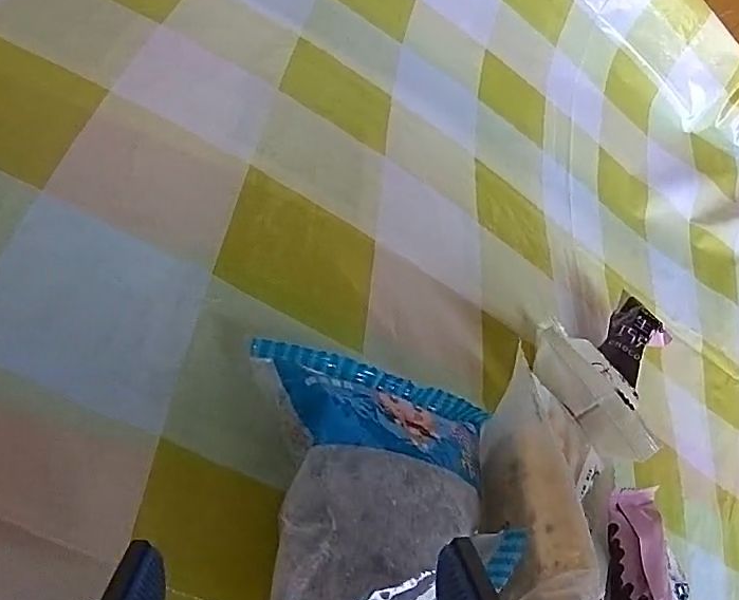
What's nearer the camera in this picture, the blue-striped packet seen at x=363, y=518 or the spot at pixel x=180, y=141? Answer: the blue-striped packet seen at x=363, y=518
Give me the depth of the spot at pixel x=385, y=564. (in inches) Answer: 5.2 inches
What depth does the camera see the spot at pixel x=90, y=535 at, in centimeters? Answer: 13.1 centimeters
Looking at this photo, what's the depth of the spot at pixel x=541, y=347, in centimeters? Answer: 24.4 centimeters
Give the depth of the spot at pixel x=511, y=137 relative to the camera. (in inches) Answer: 15.2 inches
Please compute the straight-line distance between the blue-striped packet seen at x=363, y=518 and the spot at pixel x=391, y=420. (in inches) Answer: 1.2 inches
